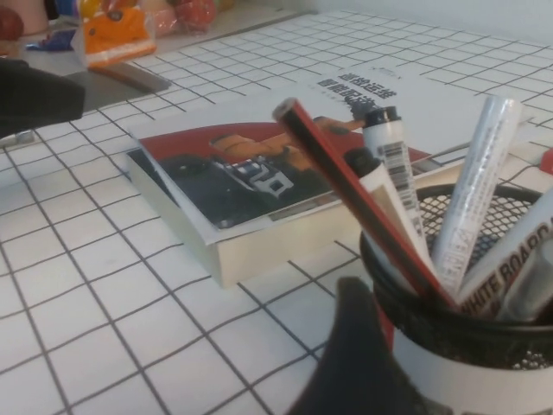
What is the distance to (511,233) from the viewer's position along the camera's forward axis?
0.21 m

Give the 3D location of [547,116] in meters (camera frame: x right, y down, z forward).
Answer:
(0.276, -0.097, 0.523)

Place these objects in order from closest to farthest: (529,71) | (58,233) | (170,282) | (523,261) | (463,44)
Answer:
(523,261)
(170,282)
(58,233)
(529,71)
(463,44)

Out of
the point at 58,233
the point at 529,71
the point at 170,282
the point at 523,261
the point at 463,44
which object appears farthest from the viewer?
the point at 463,44

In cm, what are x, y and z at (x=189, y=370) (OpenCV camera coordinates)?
(-4.2, 8.4, 27.8)

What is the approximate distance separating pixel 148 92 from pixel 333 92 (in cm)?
28.6

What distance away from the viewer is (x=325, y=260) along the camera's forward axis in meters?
0.35

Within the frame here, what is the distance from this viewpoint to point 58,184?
1.573ft

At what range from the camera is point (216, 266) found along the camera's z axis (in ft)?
1.09

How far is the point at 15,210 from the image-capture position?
0.44 m

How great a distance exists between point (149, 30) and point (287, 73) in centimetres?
29.9

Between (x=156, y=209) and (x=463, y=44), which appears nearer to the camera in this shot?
(x=156, y=209)

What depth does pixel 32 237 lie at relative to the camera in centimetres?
40.6

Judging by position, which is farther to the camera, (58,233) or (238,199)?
(58,233)

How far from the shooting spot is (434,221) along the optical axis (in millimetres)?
232

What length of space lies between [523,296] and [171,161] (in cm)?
30.9

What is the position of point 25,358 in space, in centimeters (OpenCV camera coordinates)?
(-13.7, 8.2, 29.6)

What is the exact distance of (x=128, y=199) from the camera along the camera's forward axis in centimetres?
44.6

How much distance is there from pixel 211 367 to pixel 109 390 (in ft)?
0.17

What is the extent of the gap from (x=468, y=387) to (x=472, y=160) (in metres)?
0.09

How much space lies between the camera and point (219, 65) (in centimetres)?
76.3

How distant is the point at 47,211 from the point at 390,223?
0.36m

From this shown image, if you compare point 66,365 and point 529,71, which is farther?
point 529,71
